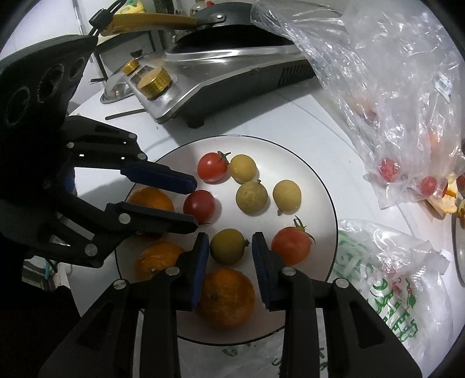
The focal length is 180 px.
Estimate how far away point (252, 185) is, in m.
0.138
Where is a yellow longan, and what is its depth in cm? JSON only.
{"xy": [228, 246], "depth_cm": 11.1}
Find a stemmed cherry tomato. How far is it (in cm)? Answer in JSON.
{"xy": [291, 246], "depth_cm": 10.9}
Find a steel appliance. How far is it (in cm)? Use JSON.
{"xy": [232, 66], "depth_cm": 17.2}
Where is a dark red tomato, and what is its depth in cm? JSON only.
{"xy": [198, 205], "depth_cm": 13.4}
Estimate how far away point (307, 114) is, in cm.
23.5
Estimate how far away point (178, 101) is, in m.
0.153
